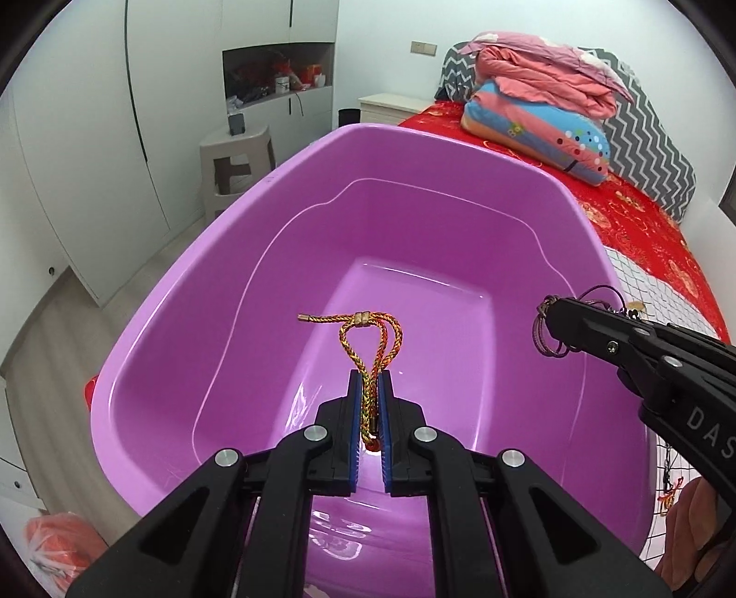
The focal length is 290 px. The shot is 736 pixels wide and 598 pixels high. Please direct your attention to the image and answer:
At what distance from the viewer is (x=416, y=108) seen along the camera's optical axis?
4.496 feet

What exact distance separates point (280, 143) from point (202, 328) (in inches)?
73.79

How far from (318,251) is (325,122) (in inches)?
84.30

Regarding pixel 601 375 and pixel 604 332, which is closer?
pixel 604 332

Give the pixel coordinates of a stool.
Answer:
(237, 156)

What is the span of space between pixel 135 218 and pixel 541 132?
168.6cm

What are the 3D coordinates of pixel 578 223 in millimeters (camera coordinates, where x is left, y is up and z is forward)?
(-180, 66, 188)

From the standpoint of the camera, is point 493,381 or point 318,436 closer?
point 318,436

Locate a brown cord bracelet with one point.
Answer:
(547, 340)

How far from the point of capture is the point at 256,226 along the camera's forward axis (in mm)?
164

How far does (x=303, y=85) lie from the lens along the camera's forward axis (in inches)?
63.87

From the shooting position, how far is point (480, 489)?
0.061 m

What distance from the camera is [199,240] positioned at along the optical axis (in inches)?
5.09

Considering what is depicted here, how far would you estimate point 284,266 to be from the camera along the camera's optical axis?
0.211m

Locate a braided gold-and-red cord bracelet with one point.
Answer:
(369, 334)

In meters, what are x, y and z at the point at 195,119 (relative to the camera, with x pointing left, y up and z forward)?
(0.809, 0.848, 0.955)

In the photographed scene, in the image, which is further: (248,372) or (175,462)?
(248,372)

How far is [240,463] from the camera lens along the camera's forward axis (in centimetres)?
6.3

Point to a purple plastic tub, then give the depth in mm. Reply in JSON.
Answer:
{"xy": [415, 150], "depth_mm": 276}

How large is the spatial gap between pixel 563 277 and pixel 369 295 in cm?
22.4

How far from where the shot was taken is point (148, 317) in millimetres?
96
